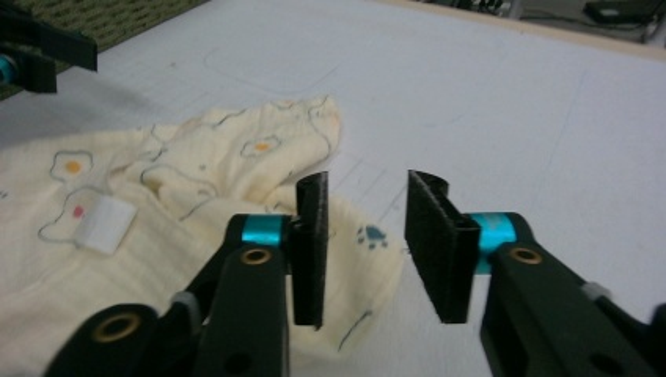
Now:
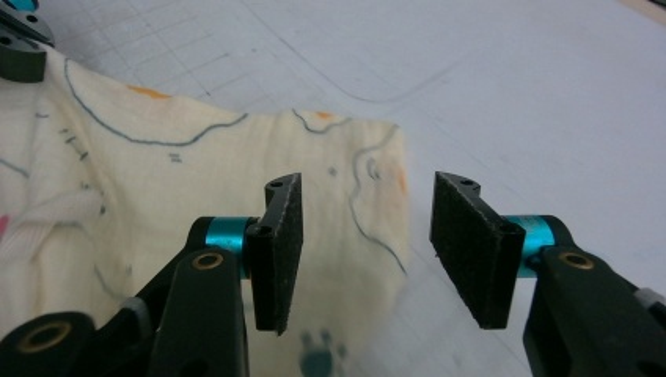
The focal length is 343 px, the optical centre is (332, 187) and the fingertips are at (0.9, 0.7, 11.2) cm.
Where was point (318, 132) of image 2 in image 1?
[286, 108]
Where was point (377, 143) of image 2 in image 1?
[319, 107]
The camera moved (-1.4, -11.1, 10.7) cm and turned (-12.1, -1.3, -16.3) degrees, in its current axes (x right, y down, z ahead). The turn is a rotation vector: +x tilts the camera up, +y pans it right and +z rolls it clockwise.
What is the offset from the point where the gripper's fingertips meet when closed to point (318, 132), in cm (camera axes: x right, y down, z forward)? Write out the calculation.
Same point in image 1: (286, 108)
Lens distortion: small
Without the rotation = (286, 108) rotated by (12.1, 1.3, 16.3) degrees = (327, 18)
Shift in y = 18 - 132 = -114 px
Pixels from centre = 18 - 187 = -169 px
Depth = (focal length * move down - pixels from centre * move ahead) / shift = (343 * (-11.1) - (-169) * 10.7) / (-114) = (-3807.3 - (-1808.3)) / (-114) = -1999 / (-114) = 17.5 cm
Right of the camera = (x - centre x) * depth / focal length = (318 - 332) * 17.5 / 343 = -0.7 cm
Down from the camera = (y - centre y) * depth / focal length = (132 - 187) * 17.5 / 343 = -2.8 cm
Offset = (right, down, depth) - fingertips = (-0.7, -2.8, 17.5) - (0.9, 0.7, 11.2) = (-1.6, -3.5, 6.3) cm
Between the fingers? no
